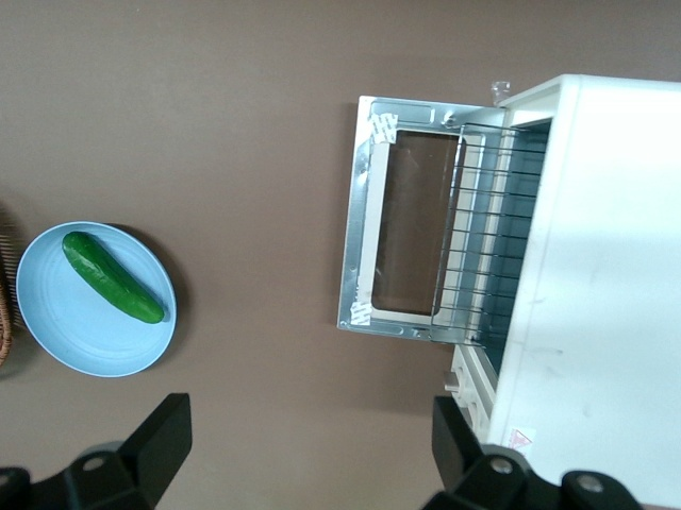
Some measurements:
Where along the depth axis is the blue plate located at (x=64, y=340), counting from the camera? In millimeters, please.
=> 585 mm
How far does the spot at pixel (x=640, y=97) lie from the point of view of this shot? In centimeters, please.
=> 28.7 cm
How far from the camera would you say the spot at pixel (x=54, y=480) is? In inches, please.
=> 3.7 in
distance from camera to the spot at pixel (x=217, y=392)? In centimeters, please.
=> 60.8 cm
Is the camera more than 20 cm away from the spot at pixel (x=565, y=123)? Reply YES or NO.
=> YES
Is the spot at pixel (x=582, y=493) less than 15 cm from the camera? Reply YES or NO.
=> YES
